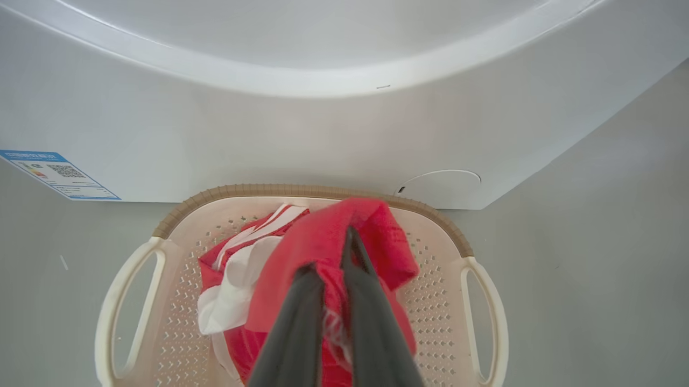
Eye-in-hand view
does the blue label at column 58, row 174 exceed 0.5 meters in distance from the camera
No
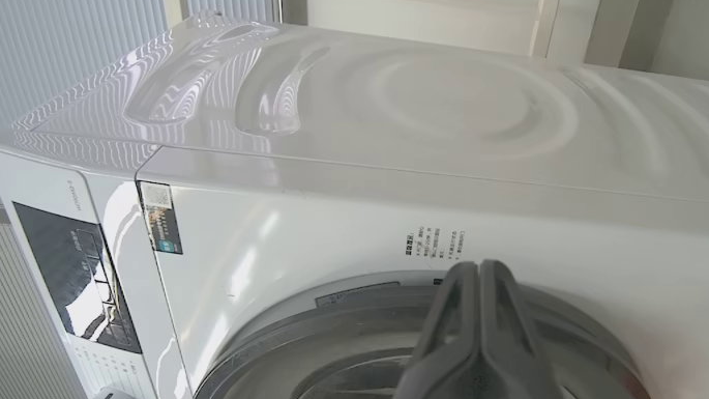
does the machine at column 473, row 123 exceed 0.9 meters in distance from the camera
No
